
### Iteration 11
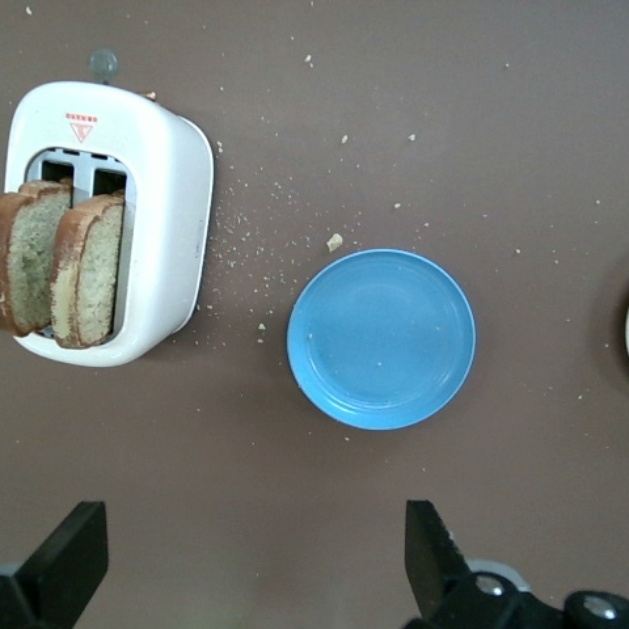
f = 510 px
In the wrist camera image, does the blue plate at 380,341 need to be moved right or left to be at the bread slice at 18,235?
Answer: left
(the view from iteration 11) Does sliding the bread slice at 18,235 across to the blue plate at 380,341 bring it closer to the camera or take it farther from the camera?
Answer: farther
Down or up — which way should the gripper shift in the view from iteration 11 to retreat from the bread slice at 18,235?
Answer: down

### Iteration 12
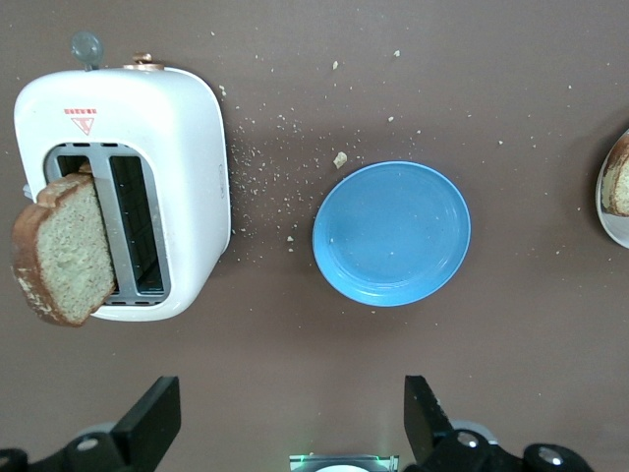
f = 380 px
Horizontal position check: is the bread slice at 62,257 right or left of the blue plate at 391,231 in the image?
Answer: left
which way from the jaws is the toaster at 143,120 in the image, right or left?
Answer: left
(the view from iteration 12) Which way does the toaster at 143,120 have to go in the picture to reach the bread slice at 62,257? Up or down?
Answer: down
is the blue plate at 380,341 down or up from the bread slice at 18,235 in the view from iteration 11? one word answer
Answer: down
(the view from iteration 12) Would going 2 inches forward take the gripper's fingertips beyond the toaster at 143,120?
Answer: Nope
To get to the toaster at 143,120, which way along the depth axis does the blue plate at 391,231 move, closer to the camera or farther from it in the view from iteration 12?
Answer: closer
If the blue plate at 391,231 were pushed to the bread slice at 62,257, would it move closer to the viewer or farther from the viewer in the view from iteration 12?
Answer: closer
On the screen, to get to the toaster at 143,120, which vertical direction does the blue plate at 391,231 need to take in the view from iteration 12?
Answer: up
